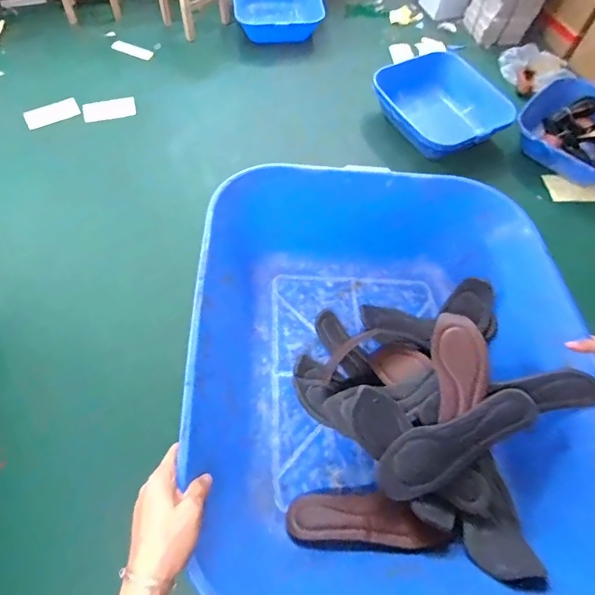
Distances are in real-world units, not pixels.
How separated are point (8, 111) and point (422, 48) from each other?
2203 mm

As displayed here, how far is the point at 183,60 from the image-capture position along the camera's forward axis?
2.084 metres

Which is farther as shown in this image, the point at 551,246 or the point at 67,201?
the point at 551,246

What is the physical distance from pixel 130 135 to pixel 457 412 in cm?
191.9

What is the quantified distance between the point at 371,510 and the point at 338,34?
7.786 feet

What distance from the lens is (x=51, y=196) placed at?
1.675 m

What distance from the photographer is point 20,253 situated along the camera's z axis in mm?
1534

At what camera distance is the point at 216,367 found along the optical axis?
1.762ft

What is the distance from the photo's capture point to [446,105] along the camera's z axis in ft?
6.251

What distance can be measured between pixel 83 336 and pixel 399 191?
145.4 centimetres

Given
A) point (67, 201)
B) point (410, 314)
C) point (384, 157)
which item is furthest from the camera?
point (384, 157)

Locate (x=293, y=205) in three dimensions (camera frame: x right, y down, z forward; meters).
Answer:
(-0.008, -0.160, 0.689)

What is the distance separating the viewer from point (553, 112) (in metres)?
1.898

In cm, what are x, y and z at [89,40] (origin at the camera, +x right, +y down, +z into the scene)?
(-117.2, -144.7, 211.5)

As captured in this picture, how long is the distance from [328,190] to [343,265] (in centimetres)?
15.0

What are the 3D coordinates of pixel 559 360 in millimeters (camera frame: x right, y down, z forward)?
(347, 78, 585)

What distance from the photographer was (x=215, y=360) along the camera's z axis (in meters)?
0.538

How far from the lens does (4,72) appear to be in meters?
1.959

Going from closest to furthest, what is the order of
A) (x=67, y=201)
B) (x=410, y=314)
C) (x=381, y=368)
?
(x=381, y=368)
(x=410, y=314)
(x=67, y=201)

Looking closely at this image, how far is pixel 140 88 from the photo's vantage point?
198.0 cm

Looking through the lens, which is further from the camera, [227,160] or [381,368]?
[227,160]

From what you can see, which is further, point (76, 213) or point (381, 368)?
point (76, 213)

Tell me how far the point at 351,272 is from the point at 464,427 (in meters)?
0.318
